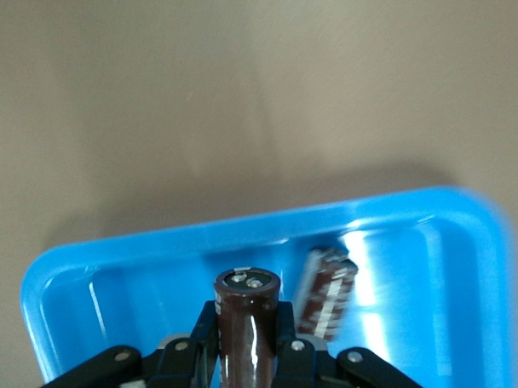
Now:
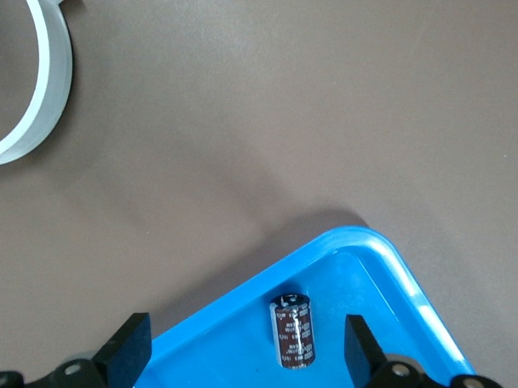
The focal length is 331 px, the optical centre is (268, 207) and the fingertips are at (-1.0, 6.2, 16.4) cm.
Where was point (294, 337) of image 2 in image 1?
[325, 303]
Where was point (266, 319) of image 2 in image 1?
[293, 267]
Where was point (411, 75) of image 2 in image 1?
out of view
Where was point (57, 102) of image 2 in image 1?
out of view
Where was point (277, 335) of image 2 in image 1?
[305, 292]
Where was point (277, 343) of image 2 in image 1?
[299, 301]
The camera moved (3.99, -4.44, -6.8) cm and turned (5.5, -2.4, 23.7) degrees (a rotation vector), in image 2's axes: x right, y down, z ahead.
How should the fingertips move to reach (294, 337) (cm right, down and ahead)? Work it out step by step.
Same point in image 1: (325, 303)
Lens distortion: small
With the camera's turn undone = (325, 303) rotated by (-5.5, 2.4, -23.7) degrees = (383, 303)
Parallax in x = 383 - 294 = 89 px
Pixels from centre = 383 - 268 = 115 px
Depth = (focal length * move right - pixels from centre * move ahead) / parallax = (331 * 3.99 - 115 * (-6.8)) / 89 = (1320.69 - (-782)) / 89 = 2102.69 / 89 = 23.6 cm
Right of the camera = (x - centre x) * depth / focal length = (294 - 268) * 23.6 / 331 = 1.9 cm
Down from the camera = (y - centre y) * depth / focal length = (337 - 207) * 23.6 / 331 = 9.3 cm
From the fingertips = (right, down, depth) - fingertips = (1.9, 9.3, 23.6) - (-1.0, 6.2, 16.4) = (2.9, 3.1, 7.2) cm
If I closed now, would that point be between the fingertips? no
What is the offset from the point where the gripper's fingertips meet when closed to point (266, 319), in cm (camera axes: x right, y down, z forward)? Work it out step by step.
Same point in image 1: (293, 267)
Lens distortion: small
With the camera's turn undone = (293, 267) rotated by (-5.5, 2.4, -23.7) degrees = (336, 281)
Parallax in x = 336 - 266 = 70 px
Pixels from centre = 336 - 268 = 68 px
Depth = (focal length * move right - pixels from centre * move ahead) / parallax = (331 * 3.99 - 68 * (-6.8)) / 70 = (1320.69 - (-462.4)) / 70 = 1783.09 / 70 = 25.5 cm
Right of the camera = (x - centre x) * depth / focal length = (266 - 268) * 25.5 / 331 = -0.2 cm
Down from the camera = (y - centre y) * depth / focal length = (319 - 207) * 25.5 / 331 = 8.6 cm
From the fingertips = (right, down, depth) - fingertips = (-0.2, 8.6, 25.5) - (-1.0, 6.2, 16.4) = (0.8, 2.4, 9.1) cm
If I closed now, would that point be between the fingertips? no
